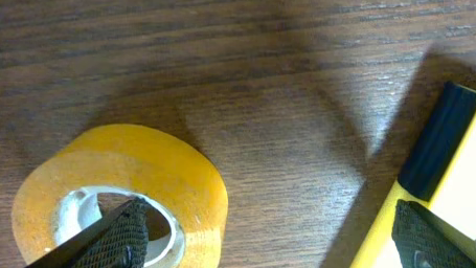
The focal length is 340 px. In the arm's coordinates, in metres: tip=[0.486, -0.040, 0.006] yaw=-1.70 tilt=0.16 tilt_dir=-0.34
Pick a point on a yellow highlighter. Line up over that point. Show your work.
Yellow highlighter: pixel (454, 171)
Spot straight below the gripper: (271, 190)
Offset right in the image ≈ 0.049 m
Offset up in the image ≈ 0.014 m
Image right, in the arm's axes = (cos(yaw), sin(yaw)) = (cos(-1.70), sin(-1.70)) = (-0.129, -0.992)
Image up, in the arm's axes = (-sin(yaw), cos(yaw)) = (0.992, -0.129)
Move = offset right * image right + offset up * image up = 0.049 * (-0.129, -0.992) + 0.014 * (0.992, -0.129) = (0.008, -0.050) m
Goal = tip + move = (0.486, -0.040) + (0.008, -0.050) = (0.494, -0.090) m
Length of the move = sqrt(0.008^2 + (-0.050)^2) = 0.051 m
Lined up before moving (within 0.02 m)? 0.051 >= 0.02, so no
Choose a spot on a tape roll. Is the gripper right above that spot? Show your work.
Tape roll: pixel (128, 160)
Spot straight below the gripper: (271, 190)
Offset right in the image ≈ -0.038 m
Offset up in the image ≈ 0.017 m
Image right, in the arm's axes = (cos(yaw), sin(yaw)) = (cos(-1.70), sin(-1.70)) = (-0.129, -0.992)
Image up, in the arm's axes = (-sin(yaw), cos(yaw)) = (0.992, -0.129)
Move = offset right * image right + offset up * image up = -0.038 * (-0.129, -0.992) + 0.017 * (0.992, -0.129) = (0.022, 0.036) m
Goal = tip + move = (0.486, -0.040) + (0.022, 0.036) = (0.508, -0.004) m
Length of the move = sqrt(0.022^2 + 0.036^2) = 0.042 m
Lined up (within 0.02 m)? 0.042 >= 0.02, so no
